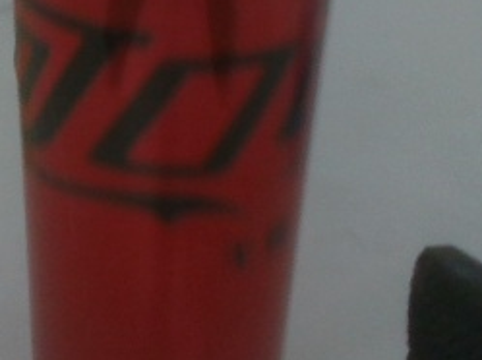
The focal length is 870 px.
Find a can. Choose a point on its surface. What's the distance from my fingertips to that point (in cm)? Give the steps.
Where the fingertips would meet: at (145, 313), depth ≈ 11.9 cm
Can: at (179, 97), depth ≈ 15.0 cm
Forward = object depth - fingertip depth = 15.0 - 11.9 = 3.1 cm
Right of the fingertips ≈ 0.7 cm
Down from the fingertips ≈ -2.9 cm
Total distance = √(forward² + right² + down²) = √(3.1² + 0.7² + (-2.9)²) = 4.3 cm
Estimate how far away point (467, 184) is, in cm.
32.1
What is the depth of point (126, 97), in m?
0.149
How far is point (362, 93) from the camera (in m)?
0.377
